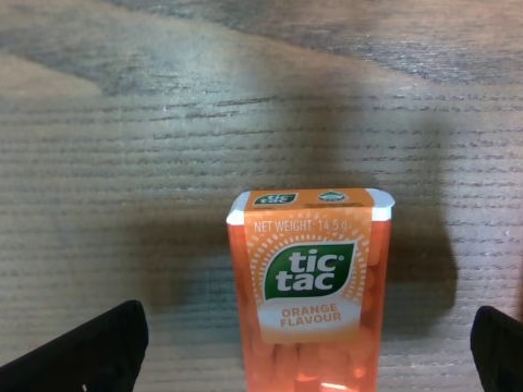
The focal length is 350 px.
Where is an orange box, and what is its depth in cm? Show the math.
Position in the image: (307, 233)
Edges: (236, 290), (384, 290)
Size in the image = 384 - 236 = 148 px
Actual size ≈ 3.7 cm
Depth = focal length × actual size / size in the image = 350 × 3.7 / 148 = 8.8 cm
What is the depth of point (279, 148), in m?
0.09
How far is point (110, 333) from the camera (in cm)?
8.5
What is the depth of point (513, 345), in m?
0.07
